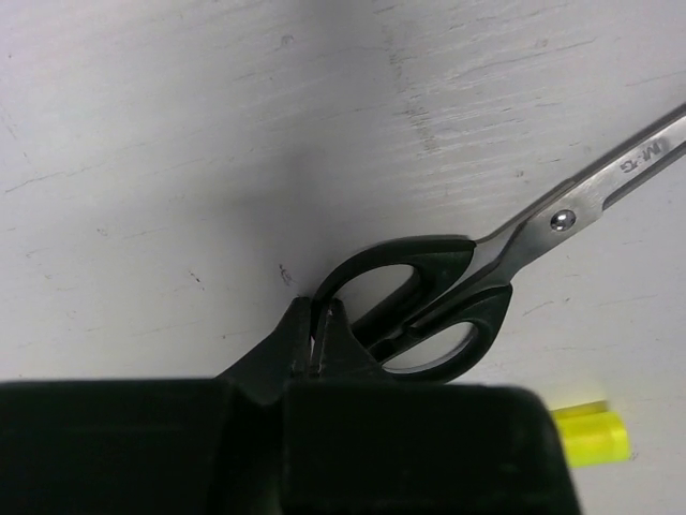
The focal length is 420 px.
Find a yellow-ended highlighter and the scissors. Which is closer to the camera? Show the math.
Yellow-ended highlighter: at (594, 435), depth: about 17.1 cm
Scissors: at (458, 283), depth: about 14.4 cm
Depths: 14.4 < 17.1
Closer to the camera: scissors
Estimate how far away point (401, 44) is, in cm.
10.4
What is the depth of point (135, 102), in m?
0.112
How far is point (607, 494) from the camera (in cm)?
22.3
